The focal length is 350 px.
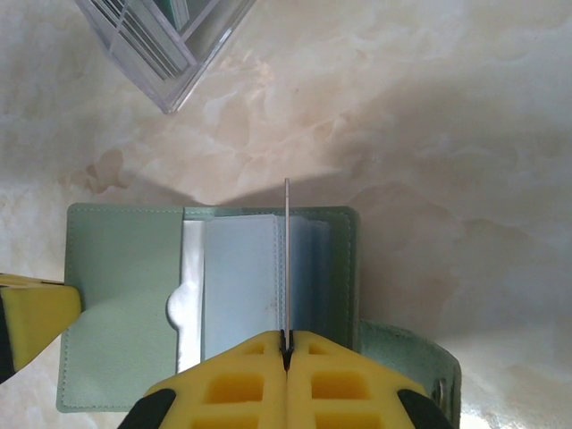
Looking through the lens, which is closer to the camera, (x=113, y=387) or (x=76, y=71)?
(x=113, y=387)

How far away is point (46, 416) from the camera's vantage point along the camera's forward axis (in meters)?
0.260

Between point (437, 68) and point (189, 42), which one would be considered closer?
point (437, 68)

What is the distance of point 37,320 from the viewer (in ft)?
0.490

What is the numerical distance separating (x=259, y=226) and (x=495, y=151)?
8.7 centimetres

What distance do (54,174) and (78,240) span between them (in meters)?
0.101

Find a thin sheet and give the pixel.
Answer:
[286,260]

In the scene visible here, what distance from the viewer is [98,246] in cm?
19.0

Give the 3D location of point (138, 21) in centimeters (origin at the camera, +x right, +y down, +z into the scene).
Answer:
(-6.3, -8.5, 15.0)

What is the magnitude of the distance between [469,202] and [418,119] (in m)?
0.036

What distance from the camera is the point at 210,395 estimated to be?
0.067 metres

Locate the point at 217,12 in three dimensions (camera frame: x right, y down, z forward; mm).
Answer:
(-35, -106, 180)

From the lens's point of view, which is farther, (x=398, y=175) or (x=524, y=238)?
(x=398, y=175)

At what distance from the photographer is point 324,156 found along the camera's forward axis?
15.0 cm

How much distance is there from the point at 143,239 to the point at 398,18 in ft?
0.523

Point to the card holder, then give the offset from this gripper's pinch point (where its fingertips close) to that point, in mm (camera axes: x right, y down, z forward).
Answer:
(125, 285), offset (-87, 1, 95)

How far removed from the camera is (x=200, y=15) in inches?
7.27

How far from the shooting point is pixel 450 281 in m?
0.125

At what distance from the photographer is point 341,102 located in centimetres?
14.6
